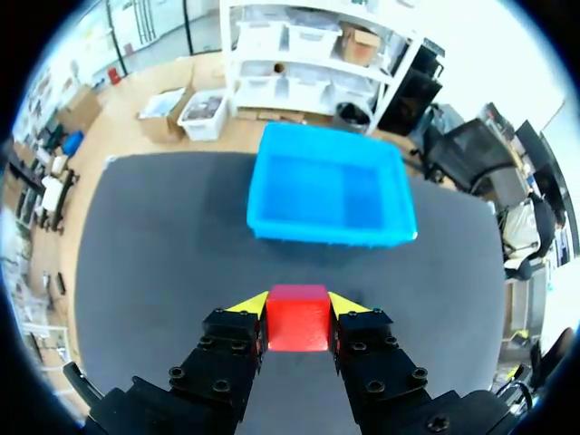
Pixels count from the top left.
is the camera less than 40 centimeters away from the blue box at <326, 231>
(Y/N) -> Y.
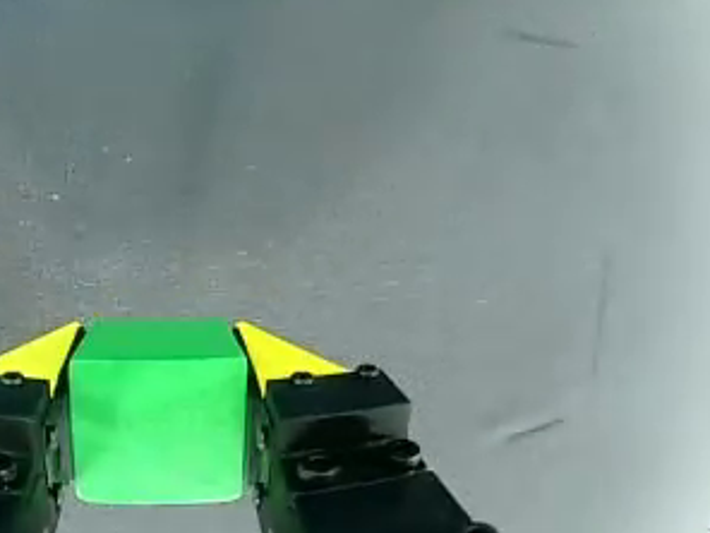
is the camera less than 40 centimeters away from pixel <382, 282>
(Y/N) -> Y.
